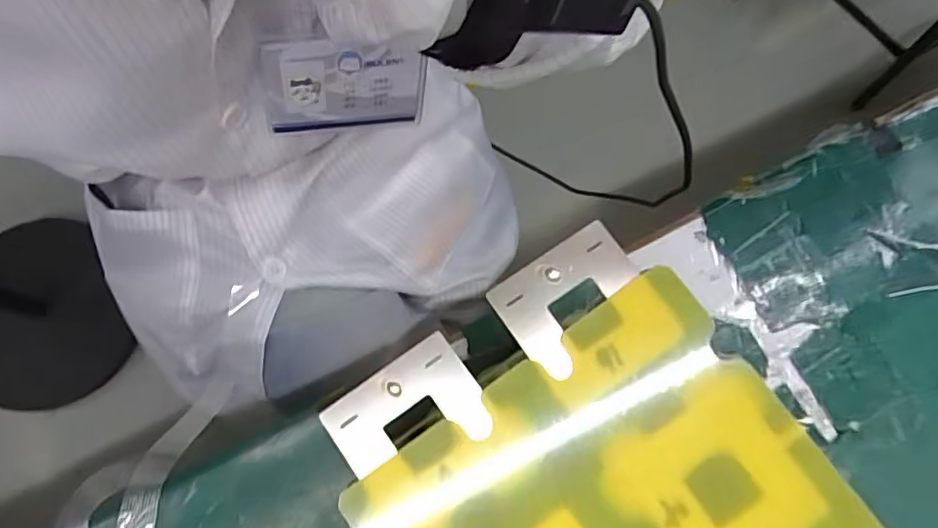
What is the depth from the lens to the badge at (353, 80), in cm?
34.1
